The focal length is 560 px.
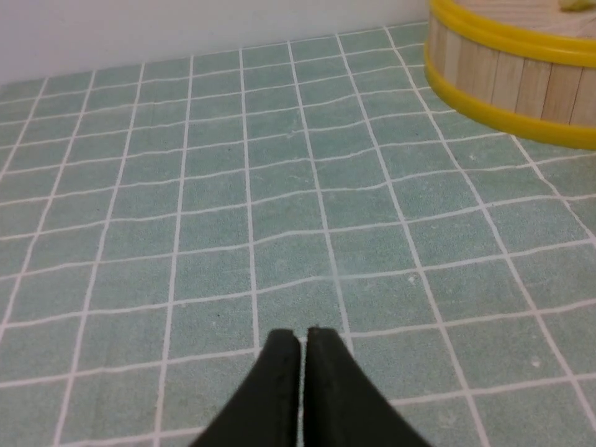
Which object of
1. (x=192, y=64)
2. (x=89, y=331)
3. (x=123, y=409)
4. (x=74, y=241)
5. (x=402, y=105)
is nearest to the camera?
(x=123, y=409)

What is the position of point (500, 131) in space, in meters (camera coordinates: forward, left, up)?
(0.404, -0.144, 0.065)

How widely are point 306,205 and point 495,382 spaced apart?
15.9 cm

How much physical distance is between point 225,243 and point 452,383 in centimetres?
15.8

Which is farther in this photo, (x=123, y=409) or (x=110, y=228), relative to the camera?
(x=110, y=228)

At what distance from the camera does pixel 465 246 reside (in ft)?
1.05

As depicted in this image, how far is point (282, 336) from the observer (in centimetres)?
11.0

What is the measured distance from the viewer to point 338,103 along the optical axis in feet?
1.50

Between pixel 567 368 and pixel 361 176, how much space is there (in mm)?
177

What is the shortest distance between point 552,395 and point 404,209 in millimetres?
140

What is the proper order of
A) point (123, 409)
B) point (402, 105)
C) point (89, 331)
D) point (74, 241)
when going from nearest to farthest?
1. point (123, 409)
2. point (89, 331)
3. point (74, 241)
4. point (402, 105)

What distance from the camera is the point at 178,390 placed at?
0.882 ft

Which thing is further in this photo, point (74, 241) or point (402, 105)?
point (402, 105)

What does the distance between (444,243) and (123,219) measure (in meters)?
0.21

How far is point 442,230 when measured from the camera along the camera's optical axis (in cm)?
33.3

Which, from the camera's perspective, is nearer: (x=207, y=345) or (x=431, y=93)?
(x=207, y=345)

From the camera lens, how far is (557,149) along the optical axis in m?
0.38

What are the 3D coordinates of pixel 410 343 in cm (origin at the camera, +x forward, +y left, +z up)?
(27.6, -5.5, -5.9)

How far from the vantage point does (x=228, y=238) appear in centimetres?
34.8

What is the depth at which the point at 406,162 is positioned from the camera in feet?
1.26

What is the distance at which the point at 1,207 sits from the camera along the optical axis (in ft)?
1.30

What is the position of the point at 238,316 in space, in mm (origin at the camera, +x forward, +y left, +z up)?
(300, 32, -50)

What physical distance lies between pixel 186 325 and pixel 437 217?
6.37 inches
